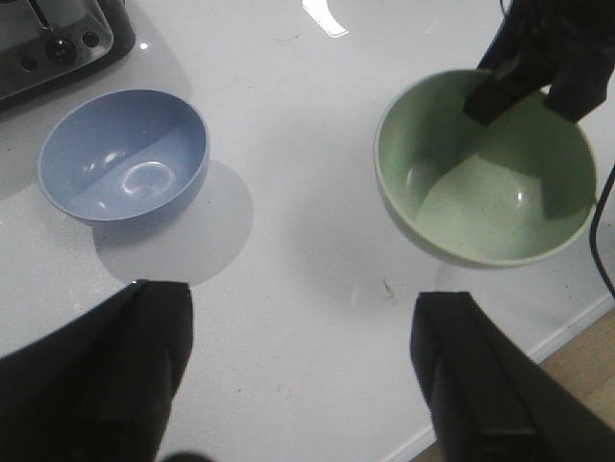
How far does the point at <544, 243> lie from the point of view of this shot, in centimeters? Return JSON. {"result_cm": 28.8}
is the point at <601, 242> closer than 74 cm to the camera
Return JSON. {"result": true}
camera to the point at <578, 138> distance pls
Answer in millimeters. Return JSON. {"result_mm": 288}
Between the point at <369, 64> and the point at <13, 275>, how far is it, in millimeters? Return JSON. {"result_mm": 386}
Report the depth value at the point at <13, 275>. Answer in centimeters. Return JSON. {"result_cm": 38.5}
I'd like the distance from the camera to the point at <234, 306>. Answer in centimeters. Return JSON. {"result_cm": 36.5}
